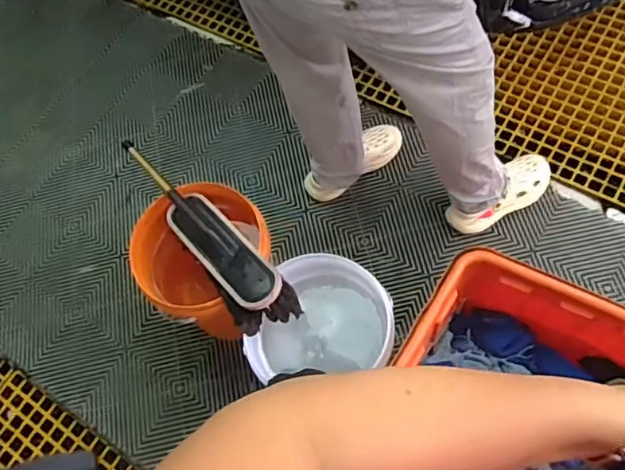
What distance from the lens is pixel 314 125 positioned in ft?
4.382

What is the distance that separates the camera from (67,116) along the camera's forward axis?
1.859 metres

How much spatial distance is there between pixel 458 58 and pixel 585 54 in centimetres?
91.1

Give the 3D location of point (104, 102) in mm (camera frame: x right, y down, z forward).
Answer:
(-697, -444, 1881)

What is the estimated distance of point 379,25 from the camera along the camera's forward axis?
86.8 centimetres

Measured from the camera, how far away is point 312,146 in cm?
138.3

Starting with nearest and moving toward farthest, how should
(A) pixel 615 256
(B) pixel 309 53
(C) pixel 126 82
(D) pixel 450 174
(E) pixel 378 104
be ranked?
(B) pixel 309 53 → (D) pixel 450 174 → (A) pixel 615 256 → (E) pixel 378 104 → (C) pixel 126 82

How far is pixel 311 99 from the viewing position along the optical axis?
1.278 metres

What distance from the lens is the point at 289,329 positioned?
1.184 m

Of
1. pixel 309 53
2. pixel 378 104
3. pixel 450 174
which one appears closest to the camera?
pixel 309 53

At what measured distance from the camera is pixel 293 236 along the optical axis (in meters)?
1.553

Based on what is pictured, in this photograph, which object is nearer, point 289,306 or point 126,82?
point 289,306

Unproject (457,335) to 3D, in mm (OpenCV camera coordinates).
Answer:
(316, 219, 1221)

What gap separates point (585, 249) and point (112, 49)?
1661 mm

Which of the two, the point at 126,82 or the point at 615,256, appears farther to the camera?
the point at 126,82

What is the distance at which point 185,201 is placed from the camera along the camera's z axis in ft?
4.020

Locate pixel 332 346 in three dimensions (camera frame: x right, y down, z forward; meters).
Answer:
(0.043, 0.234, 1.184)

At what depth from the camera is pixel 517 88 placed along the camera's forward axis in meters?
1.683

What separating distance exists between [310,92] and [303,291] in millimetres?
444

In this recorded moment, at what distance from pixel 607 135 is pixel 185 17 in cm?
146.2

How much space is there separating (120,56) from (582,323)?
1685mm

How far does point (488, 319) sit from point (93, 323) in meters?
1.028

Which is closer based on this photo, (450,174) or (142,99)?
(450,174)
